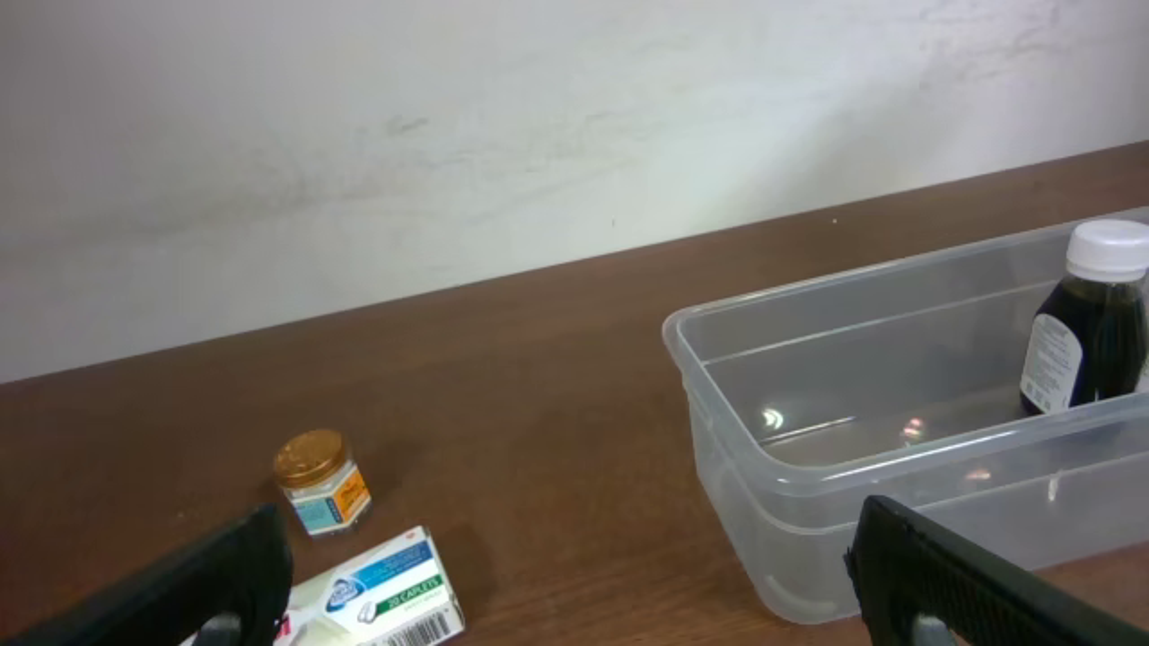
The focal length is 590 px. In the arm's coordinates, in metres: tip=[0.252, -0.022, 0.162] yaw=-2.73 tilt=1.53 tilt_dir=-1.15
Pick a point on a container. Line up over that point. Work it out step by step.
Container: at (851, 368)
Spot straight below the gripper: below the image
Error right in the image ≈ 0.141 m
Error up in the image ≈ 0.215 m
Image right, in the arm's axes = (cos(yaw), sin(yaw)) = (cos(-2.73), sin(-2.73)) = (-0.916, -0.400)
Image up, in the arm's axes = (-sin(yaw), cos(yaw)) = (0.400, -0.916)
Move = error right × image right + error up × image up = 0.141 × (-0.916, -0.400) + 0.215 × (0.400, -0.916) = (-0.043, -0.253) m
Target = tip + move = (0.252, -0.022) + (-0.043, -0.253) = (0.209, -0.275) m
Length of the move = √((-0.043)² + (-0.253)²) = 0.257 m
Lined up to begin with (within 0.02 m)? 0.257 ≥ 0.02, so no
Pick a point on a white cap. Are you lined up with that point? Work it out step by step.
White cap: at (1106, 257)
Spot straight below the gripper: below the image
Error right in the image ≈ 0.241 m
Error up in the image ≈ 0.185 m
Image right, in the arm's axes = (cos(yaw), sin(yaw)) = (cos(-2.73), sin(-2.73)) = (-0.916, -0.400)
Image up, in the arm's axes = (-sin(yaw), cos(yaw)) = (0.400, -0.916)
Move = error right × image right + error up × image up = 0.241 × (-0.916, -0.400) + 0.185 × (0.400, -0.916) = (-0.147, -0.266) m
Target = tip + move = (0.252, -0.022) + (-0.147, -0.266) = (0.105, -0.288) m
Length of the move = √((-0.147)² + (-0.266)²) = 0.304 m
Lined up (within 0.02 m)? 0.304 ≥ 0.02, so no
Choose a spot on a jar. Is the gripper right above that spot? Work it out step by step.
Jar: at (320, 483)
Spot straight below the gripper: below the image
Error right in the image ≈ -0.160 m
Error up in the image ≈ 0.167 m
Image right, in the arm's axes = (cos(yaw), sin(yaw)) = (cos(-2.73), sin(-2.73)) = (-0.916, -0.400)
Image up, in the arm's axes = (-sin(yaw), cos(yaw)) = (0.400, -0.916)
Move = error right × image right + error up × image up = -0.160 × (-0.916, -0.400) + 0.167 × (0.400, -0.916) = (0.213, -0.089) m
Target = tip + move = (0.252, -0.022) + (0.213, -0.089) = (0.465, -0.111) m
Length of the move = √(0.213² + (-0.089)²) = 0.231 m
Lined up (within 0.02 m)? 0.231 ≥ 0.02, so no
